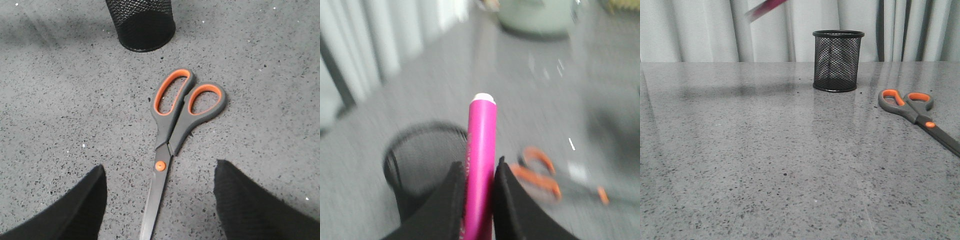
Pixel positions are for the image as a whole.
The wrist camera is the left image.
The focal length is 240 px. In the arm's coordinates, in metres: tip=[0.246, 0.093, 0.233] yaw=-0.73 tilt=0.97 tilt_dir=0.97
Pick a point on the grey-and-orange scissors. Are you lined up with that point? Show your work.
Grey-and-orange scissors: pixel (175, 129)
Where the gripper would land, going straight down: (189, 226)
Error right in the picture ≈ -0.004 m
Error up in the picture ≈ 0.089 m
Picture right, in the arm's axes = (cos(yaw), sin(yaw)) = (cos(-0.73), sin(-0.73)) = (0.745, -0.667)
Picture up, in the arm's axes = (-sin(yaw), cos(yaw)) = (0.667, 0.745)
Move = error right * picture right + error up * picture up = -0.004 * (0.745, -0.667) + 0.089 * (0.667, 0.745) = (0.056, 0.069) m
Goal = tip + move = (0.246, 0.093) + (0.056, 0.069) = (0.302, 0.162) m
Distance to move = sqrt(0.056^2 + 0.069^2) = 0.089 m
Lined up (within 0.02 m)? 0.089 >= 0.02, so no
